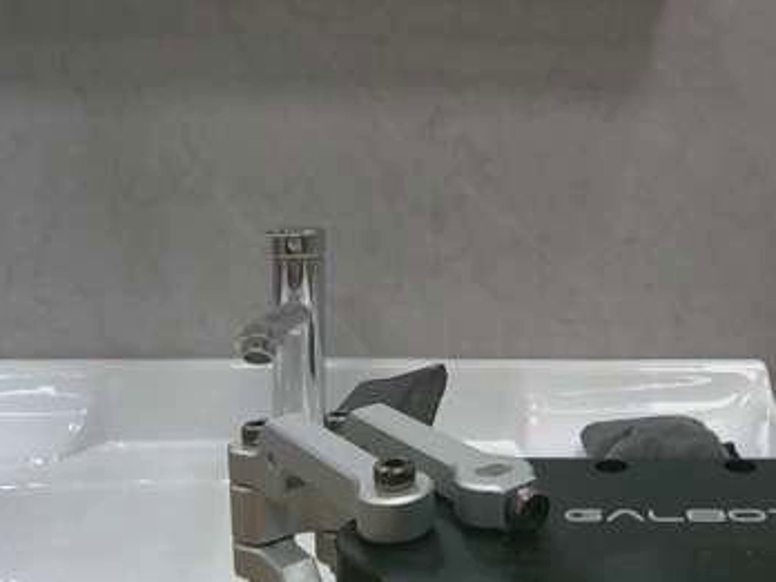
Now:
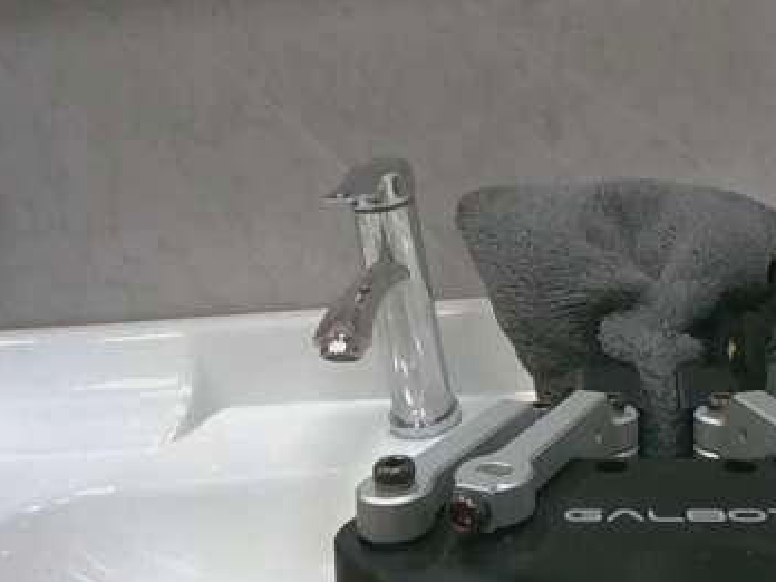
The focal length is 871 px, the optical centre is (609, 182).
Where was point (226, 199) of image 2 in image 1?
[149, 256]
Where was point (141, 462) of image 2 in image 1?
[29, 474]
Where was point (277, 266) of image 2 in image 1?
[183, 318]
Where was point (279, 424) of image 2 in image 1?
[163, 453]
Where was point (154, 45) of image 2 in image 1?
[115, 122]
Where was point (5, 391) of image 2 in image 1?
out of view
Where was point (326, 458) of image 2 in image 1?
[208, 475]
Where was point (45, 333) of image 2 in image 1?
out of view
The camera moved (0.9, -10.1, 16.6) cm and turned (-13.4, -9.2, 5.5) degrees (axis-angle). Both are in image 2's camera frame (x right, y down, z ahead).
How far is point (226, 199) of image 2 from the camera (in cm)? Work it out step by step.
In image 1: (149, 256)
Lens distortion: small
With the camera's turn undone = (149, 256) rotated by (13.4, 9.2, -5.5) degrees = (314, 88)
Parallax in y = 88 - 199 = -111 px
Pixels from centre = 88 - 182 = -94 px
Depth = (focal length * move down - pixels from centre * move ahead) / parallax = (871 * (-10.1) - (-94) * 16.6) / (-111) = (-8797.1 - (-1560.4)) / (-111) = -7236.7 / (-111) = 65.2 cm
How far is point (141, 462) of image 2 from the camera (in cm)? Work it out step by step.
In image 1: (29, 474)
Lens distortion: small
With the camera's turn undone = (29, 474) rotated by (13.4, 9.2, -5.5) degrees = (253, 286)
Parallax in y = 286 - 462 = -176 px
Pixels from centre = 286 - 182 = 104 px
Depth = (focal length * move down - pixels from centre * move ahead) / parallax = (871 * (-10.1) - 104 * 16.6) / (-176) = (-8797.1 - 1726.4) / (-176) = -10523.5 / (-176) = 59.8 cm
